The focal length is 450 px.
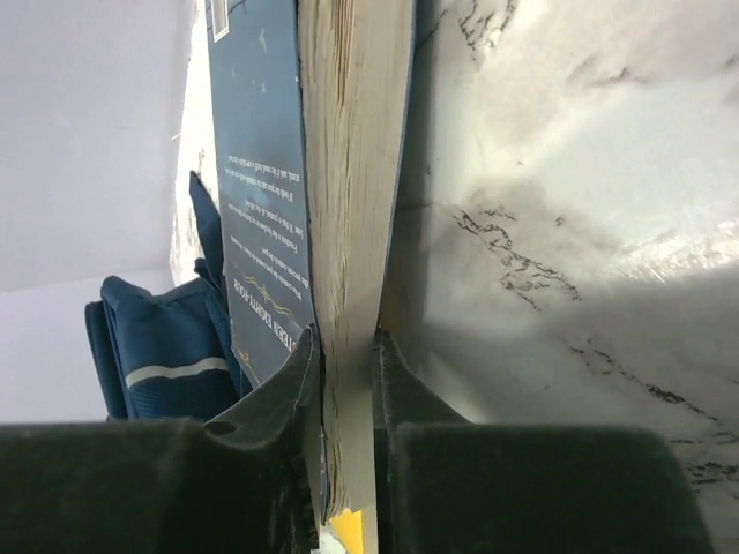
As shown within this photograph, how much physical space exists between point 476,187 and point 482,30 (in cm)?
3.7

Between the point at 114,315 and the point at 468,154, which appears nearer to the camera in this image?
the point at 468,154

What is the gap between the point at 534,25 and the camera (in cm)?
9.4

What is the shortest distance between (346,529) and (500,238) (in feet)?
0.552

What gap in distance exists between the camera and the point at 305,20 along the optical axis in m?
0.116

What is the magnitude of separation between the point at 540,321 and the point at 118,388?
0.398 metres

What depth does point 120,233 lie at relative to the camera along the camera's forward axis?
77.1 cm

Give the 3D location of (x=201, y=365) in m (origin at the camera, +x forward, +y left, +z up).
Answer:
(0.378, 0.144, -0.071)

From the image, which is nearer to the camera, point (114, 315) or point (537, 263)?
point (537, 263)

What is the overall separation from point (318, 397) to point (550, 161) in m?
0.070

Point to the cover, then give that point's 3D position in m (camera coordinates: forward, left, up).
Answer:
[260,196], at (0.173, 0.043, 0.032)

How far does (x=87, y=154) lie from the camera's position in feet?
1.740

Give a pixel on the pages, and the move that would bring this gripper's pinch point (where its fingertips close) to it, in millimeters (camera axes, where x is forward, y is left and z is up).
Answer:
(352,173), offset (-28, 0, 48)

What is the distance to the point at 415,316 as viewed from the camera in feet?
0.507

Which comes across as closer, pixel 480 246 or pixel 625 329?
pixel 625 329

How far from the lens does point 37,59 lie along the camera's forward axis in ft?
1.259

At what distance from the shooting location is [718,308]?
2.90 inches

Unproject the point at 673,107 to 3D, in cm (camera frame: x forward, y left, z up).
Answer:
(7.4, -5.0, 2.9)

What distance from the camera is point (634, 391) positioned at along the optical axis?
0.089 meters
